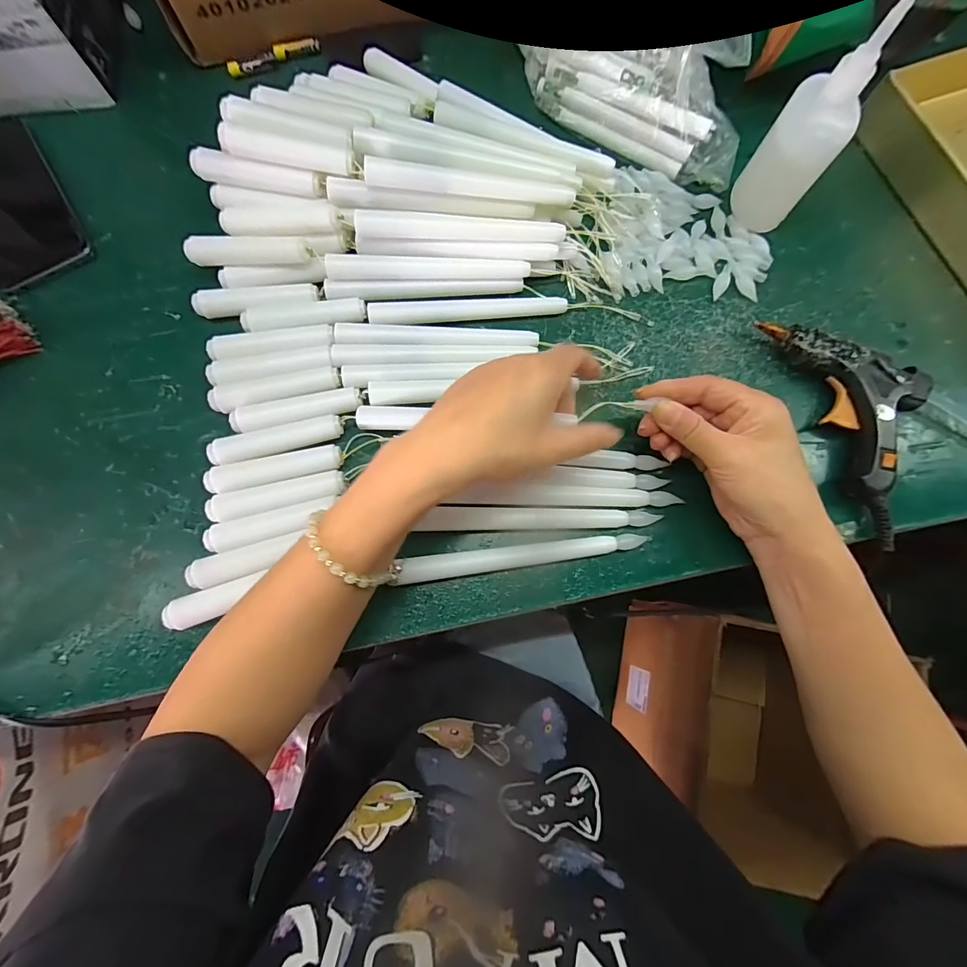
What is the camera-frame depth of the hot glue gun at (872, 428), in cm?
30.7
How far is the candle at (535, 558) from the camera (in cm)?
29.0
